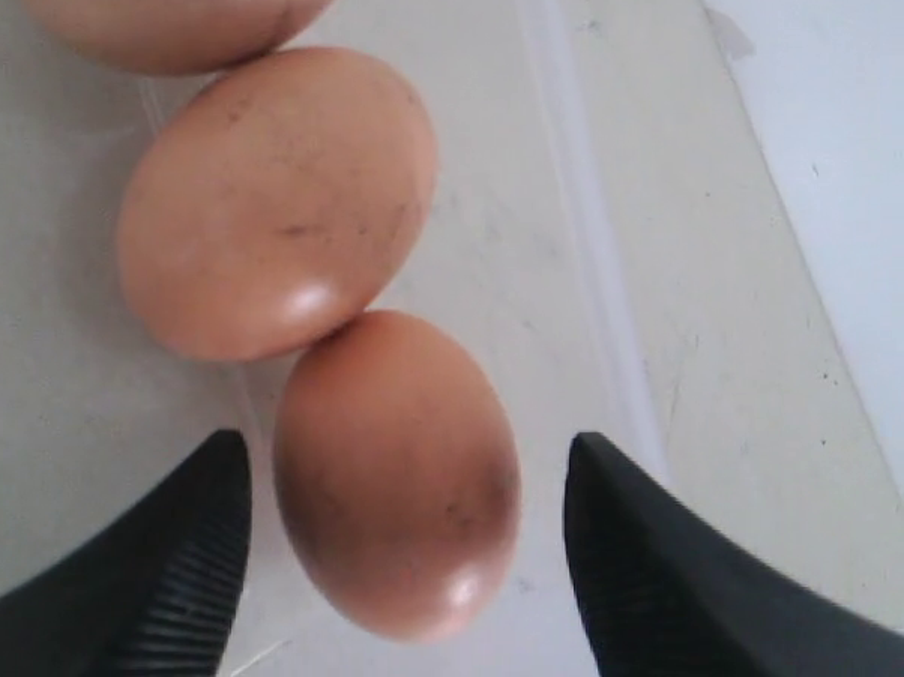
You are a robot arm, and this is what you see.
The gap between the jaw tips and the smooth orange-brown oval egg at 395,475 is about 1.4 cm.
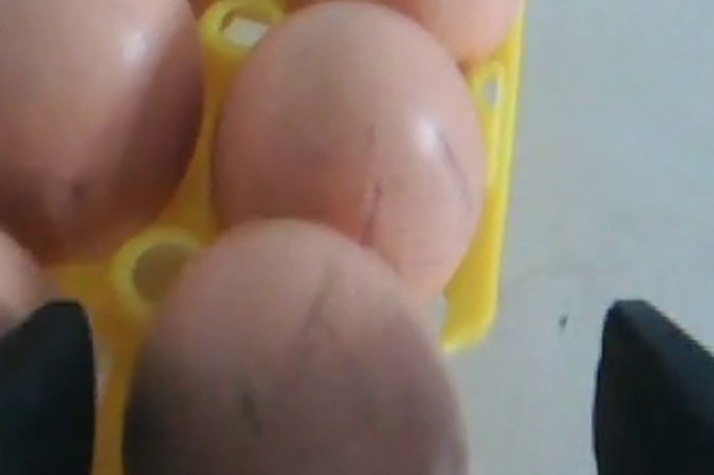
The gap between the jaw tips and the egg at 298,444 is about 1.5 cm.
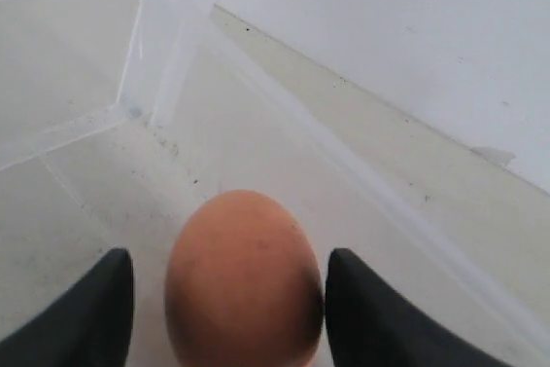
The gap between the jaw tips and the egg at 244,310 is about 1.0 cm.
